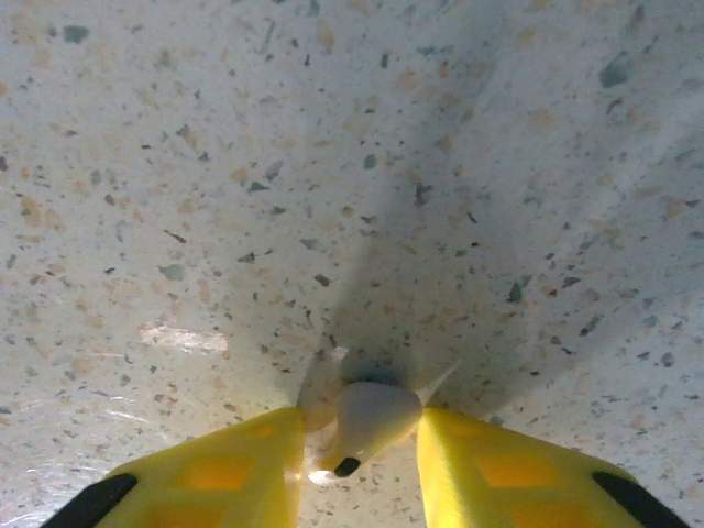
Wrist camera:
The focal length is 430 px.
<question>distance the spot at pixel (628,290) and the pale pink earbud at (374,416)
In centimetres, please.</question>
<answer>5.1 centimetres</answer>
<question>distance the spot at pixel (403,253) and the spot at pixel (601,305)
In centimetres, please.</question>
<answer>3.8 centimetres</answer>
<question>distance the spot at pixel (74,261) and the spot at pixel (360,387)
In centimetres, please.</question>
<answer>5.8 centimetres</answer>
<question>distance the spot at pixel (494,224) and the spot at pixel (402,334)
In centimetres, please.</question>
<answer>2.7 centimetres</answer>
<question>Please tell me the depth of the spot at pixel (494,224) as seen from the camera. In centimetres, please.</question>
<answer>7.2 centimetres</answer>
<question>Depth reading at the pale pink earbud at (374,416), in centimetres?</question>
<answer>8.0 centimetres</answer>
